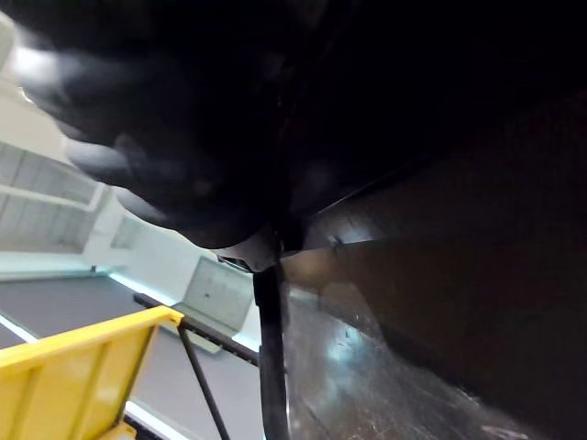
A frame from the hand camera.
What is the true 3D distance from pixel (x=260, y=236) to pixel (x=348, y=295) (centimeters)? 2.8cm
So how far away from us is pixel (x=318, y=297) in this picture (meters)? 0.072m
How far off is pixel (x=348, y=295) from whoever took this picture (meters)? 0.063m
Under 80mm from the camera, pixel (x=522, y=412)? Yes
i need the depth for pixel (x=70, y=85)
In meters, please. 0.039m
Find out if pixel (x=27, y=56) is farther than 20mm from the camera Yes
